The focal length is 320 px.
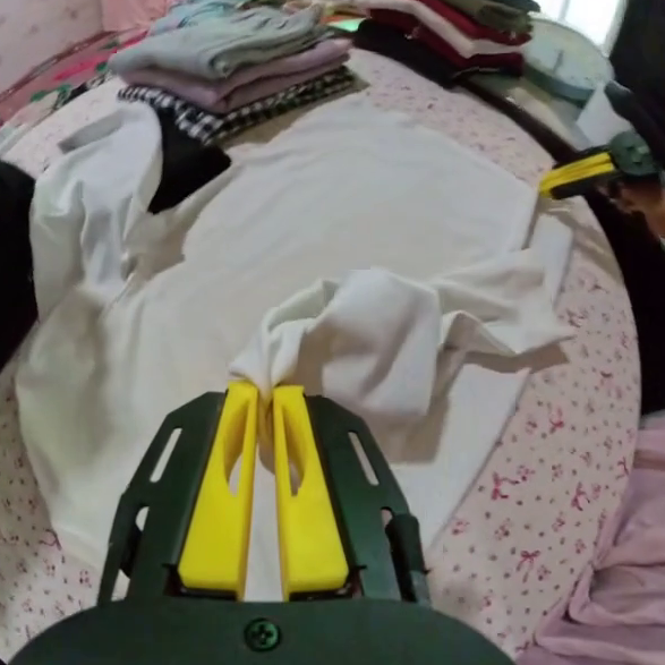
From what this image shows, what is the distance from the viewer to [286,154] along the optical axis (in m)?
0.42

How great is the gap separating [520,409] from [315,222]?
0.968 feet

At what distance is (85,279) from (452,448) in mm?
436

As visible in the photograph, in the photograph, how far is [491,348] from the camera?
0.31 m

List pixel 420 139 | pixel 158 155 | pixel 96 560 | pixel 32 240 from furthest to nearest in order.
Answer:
1. pixel 420 139
2. pixel 158 155
3. pixel 32 240
4. pixel 96 560

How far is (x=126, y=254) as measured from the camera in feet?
0.93

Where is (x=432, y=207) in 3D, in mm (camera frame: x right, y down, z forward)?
(130, -159, 393)

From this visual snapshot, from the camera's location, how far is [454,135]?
49.2 cm

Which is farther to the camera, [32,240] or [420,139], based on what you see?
[420,139]

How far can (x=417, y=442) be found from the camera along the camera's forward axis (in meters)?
0.27

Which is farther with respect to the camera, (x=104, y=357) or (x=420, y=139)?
(x=420, y=139)

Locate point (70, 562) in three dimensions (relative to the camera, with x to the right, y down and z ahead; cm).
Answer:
(-24.3, 21.4, 17.8)

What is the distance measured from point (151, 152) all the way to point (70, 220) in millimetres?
122

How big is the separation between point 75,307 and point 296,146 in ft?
1.21

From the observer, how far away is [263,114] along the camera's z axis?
1.460 ft

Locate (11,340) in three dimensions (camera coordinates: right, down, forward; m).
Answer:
(-0.369, -0.009, 0.249)

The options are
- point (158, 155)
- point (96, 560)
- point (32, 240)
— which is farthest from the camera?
point (158, 155)

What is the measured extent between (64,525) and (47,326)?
230 mm

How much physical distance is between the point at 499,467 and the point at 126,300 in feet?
1.36

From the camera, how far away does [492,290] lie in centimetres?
35.0

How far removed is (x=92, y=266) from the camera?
30.2 cm

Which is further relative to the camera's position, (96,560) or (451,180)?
(451,180)

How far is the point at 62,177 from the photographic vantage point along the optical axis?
27.5cm
